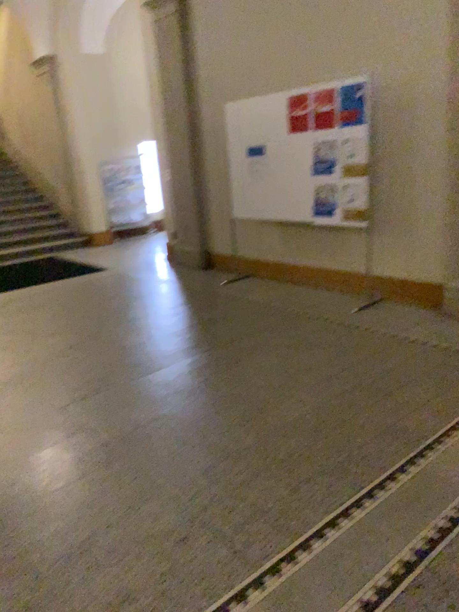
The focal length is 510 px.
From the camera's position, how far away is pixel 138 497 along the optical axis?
7.35ft

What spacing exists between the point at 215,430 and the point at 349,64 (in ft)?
11.2

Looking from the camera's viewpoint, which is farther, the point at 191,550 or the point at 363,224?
the point at 363,224

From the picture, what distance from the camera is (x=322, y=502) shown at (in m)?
2.11

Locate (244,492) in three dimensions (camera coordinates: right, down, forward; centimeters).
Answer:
(7, 85, 221)

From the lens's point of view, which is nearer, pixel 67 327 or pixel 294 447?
pixel 294 447

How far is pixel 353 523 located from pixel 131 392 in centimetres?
174

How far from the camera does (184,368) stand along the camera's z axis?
3.58m

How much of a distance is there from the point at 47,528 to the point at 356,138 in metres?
3.64

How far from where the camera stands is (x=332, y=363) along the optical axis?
3.47 m

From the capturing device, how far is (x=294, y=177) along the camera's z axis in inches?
194

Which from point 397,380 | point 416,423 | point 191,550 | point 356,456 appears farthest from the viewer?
point 397,380

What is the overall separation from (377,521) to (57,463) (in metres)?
1.55

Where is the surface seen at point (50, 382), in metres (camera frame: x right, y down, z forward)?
(-1.25, 0.58, 3.54)

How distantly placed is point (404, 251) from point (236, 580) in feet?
11.2

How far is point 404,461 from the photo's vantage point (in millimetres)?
2285

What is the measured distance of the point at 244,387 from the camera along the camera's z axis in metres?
3.21

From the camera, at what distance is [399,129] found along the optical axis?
13.9 ft

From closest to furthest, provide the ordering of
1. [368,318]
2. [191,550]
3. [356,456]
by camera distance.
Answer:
[191,550] < [356,456] < [368,318]

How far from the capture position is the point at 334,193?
455 cm

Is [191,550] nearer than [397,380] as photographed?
Yes

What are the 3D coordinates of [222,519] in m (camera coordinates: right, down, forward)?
(-0.02, 0.89, 2.06)

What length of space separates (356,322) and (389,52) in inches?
87.5
